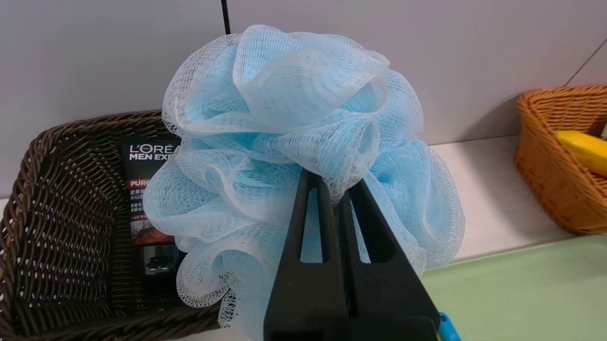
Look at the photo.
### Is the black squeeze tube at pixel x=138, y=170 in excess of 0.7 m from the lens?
No.

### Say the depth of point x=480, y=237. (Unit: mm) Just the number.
367

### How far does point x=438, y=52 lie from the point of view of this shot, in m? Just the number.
0.327

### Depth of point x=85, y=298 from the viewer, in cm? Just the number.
27.1

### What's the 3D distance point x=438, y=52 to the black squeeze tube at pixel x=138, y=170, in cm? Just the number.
31.7

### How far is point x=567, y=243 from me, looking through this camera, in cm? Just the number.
35.9

